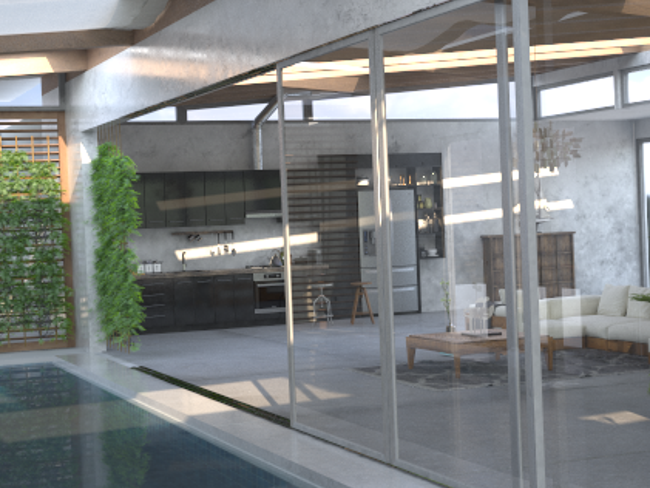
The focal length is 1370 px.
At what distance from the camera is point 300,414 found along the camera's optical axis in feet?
33.1

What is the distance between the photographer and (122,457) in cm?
965

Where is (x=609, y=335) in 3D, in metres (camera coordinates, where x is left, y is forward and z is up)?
(-1.32, 6.34, -0.43)

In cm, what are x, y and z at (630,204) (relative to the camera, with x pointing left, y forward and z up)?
(-138, 613, 18)

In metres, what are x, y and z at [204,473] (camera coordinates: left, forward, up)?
(0.78, 8.92, -1.49)

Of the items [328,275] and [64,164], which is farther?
[64,164]

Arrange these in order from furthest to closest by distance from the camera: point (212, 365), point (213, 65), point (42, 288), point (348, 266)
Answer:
point (42, 288) → point (212, 365) → point (213, 65) → point (348, 266)

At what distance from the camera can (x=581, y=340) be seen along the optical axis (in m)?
6.57

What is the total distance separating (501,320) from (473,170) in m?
0.83

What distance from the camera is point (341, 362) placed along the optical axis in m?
9.26

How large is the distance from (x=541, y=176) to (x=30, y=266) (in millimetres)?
11911

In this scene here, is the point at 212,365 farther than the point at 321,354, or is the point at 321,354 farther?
the point at 212,365

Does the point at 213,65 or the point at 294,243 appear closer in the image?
the point at 294,243

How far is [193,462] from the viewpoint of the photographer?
30.6 ft

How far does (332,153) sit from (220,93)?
31.0 feet

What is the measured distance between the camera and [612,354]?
6.32 meters

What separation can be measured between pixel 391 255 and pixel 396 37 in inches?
52.2

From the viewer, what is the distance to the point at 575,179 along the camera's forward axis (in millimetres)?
6559

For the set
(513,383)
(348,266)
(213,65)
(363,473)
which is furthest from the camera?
(213,65)

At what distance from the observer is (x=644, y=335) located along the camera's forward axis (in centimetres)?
607

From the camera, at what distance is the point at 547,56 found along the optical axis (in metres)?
6.75

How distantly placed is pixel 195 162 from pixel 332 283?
11.2m

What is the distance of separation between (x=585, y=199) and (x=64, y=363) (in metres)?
10.8
